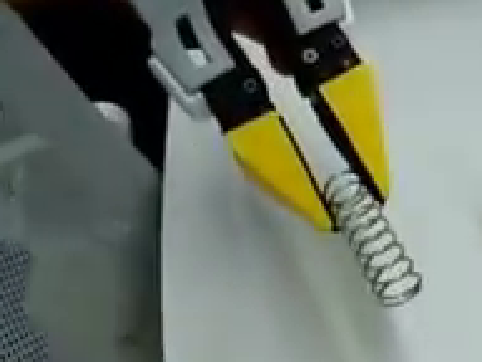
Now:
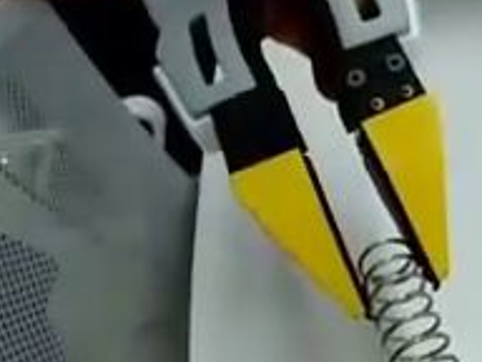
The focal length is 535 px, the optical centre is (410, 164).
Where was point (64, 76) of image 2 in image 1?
[29, 77]
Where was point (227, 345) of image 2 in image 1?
[195, 315]
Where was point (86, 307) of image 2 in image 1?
[62, 290]
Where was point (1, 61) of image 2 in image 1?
out of view
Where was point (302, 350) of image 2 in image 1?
[265, 312]
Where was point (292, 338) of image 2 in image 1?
[255, 302]
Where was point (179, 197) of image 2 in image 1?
[144, 185]
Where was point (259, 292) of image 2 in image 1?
[223, 264]
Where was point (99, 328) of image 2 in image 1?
[75, 309]
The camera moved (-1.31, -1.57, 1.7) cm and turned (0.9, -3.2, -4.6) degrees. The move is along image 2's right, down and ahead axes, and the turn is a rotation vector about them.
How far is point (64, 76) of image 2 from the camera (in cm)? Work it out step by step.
In image 1: (29, 77)
Lens distortion: too large to triangulate
Depth ≈ 24.7 cm
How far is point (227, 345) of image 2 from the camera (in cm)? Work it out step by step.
In image 1: (195, 315)
Lens distortion: too large to triangulate
Depth ≈ 24.3 cm
